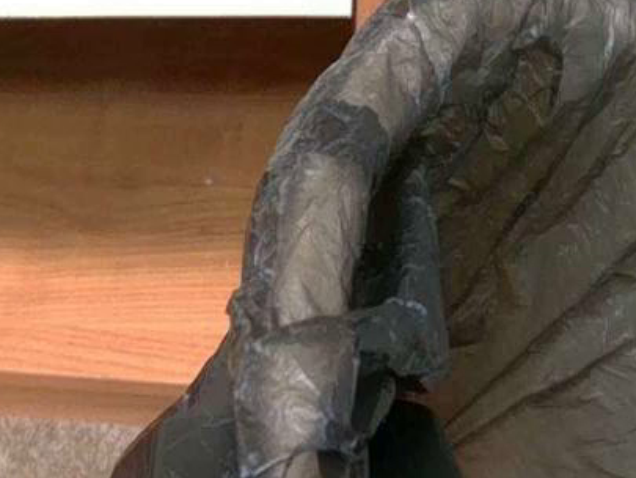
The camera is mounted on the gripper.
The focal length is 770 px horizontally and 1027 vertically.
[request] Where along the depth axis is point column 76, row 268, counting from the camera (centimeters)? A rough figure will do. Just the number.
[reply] 46
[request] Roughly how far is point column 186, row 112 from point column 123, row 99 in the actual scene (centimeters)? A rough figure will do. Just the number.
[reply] 4
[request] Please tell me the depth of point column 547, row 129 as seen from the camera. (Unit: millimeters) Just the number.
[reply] 187
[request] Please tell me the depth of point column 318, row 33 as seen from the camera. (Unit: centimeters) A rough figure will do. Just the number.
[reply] 56
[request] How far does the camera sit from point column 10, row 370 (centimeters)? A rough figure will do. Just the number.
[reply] 42
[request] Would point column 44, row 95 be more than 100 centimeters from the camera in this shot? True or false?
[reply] False.
